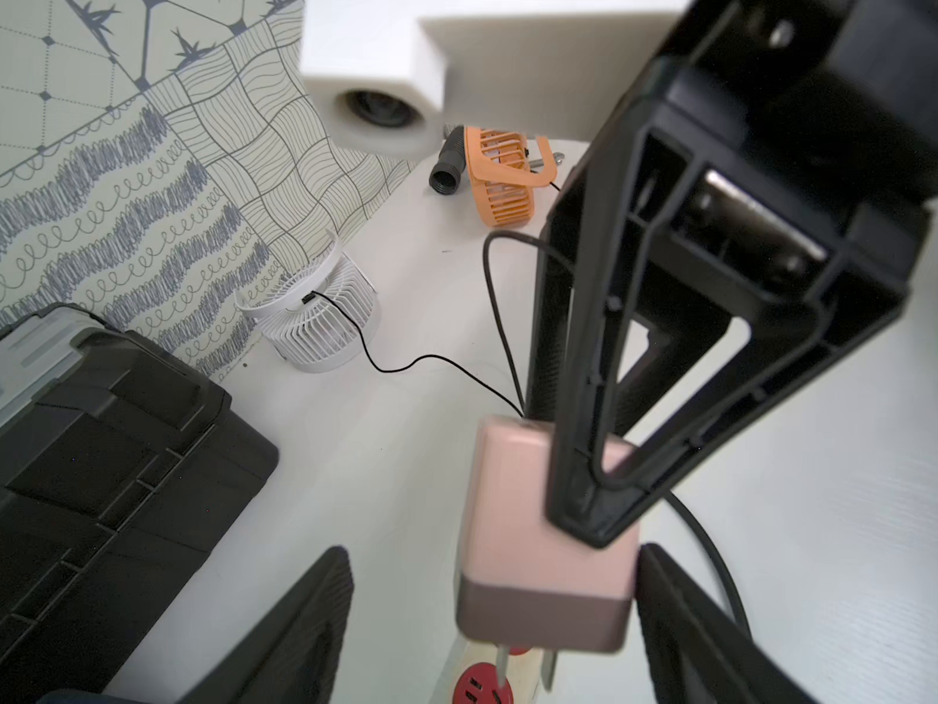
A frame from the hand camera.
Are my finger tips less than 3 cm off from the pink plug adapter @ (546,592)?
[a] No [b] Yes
b
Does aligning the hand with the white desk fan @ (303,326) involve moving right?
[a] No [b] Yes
a
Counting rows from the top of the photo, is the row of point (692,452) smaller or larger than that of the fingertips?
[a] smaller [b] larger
a
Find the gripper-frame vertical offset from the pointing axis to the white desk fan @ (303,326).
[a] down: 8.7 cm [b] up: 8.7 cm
a
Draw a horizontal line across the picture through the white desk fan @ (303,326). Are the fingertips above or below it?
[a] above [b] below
b
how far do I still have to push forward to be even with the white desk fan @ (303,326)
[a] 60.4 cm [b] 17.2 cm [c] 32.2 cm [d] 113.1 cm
c
